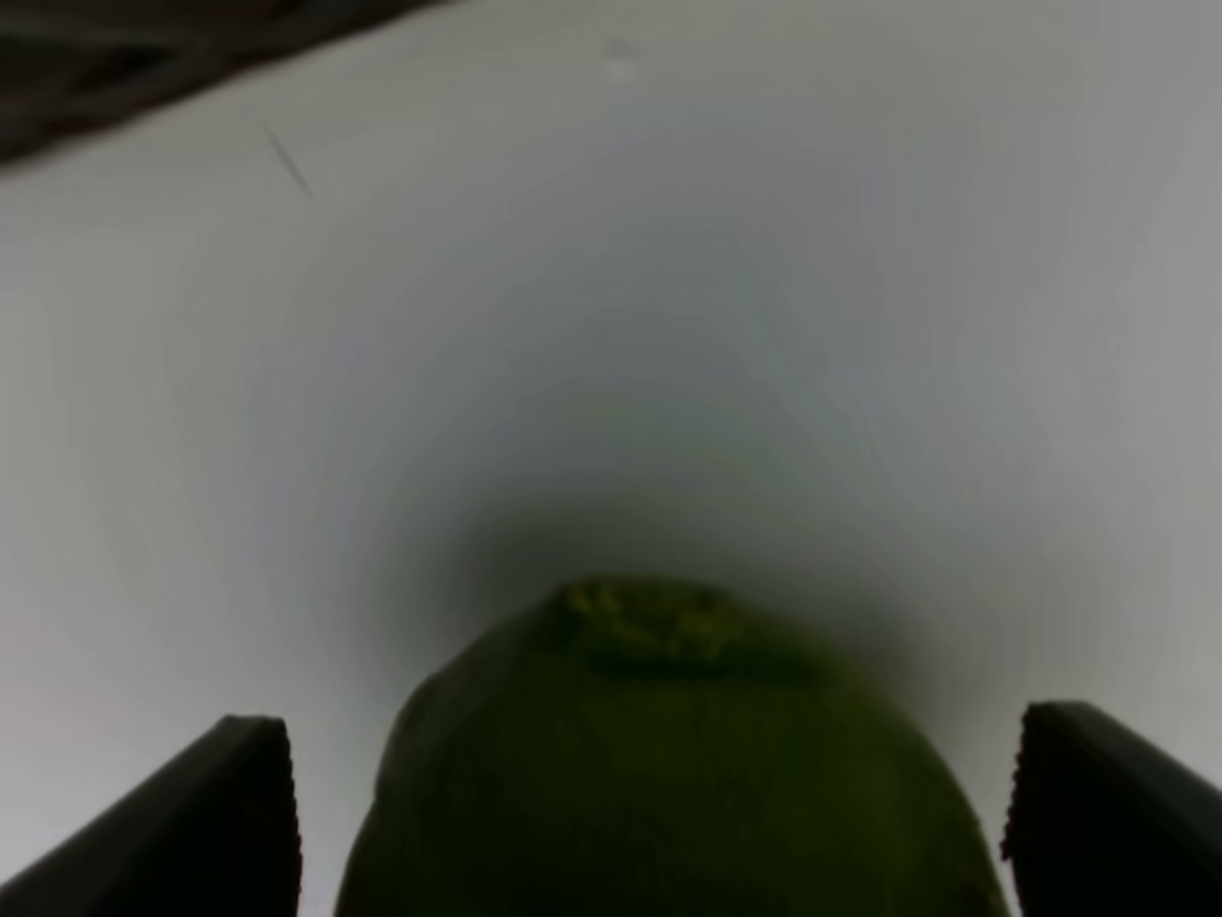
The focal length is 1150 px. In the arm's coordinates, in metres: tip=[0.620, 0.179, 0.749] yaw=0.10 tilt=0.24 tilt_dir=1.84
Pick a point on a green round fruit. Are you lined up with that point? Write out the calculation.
Green round fruit: at (659, 767)
Spot straight below the gripper: (653, 749)
Error right in the image ≈ 0.001 m
Error up in the image ≈ 0.008 m
Image right, in the arm's axes = (cos(yaw), sin(yaw)) = (cos(0.10), sin(0.10)) = (0.995, 0.100)
Image up, in the arm's axes = (-sin(yaw), cos(yaw)) = (-0.100, 0.995)
Move = error right × image right + error up × image up = 0.001 × (0.995, 0.100) + 0.008 × (-0.100, 0.995) = (0.000, 0.008) m
Goal = tip + move = (0.620, 0.179) + (0.000, 0.008) = (0.620, 0.187) m
Distance to move = √(0.000² + 0.008²) = 0.008 m
Lined up (within 0.02 m)? 0.008 < 0.02, so yes
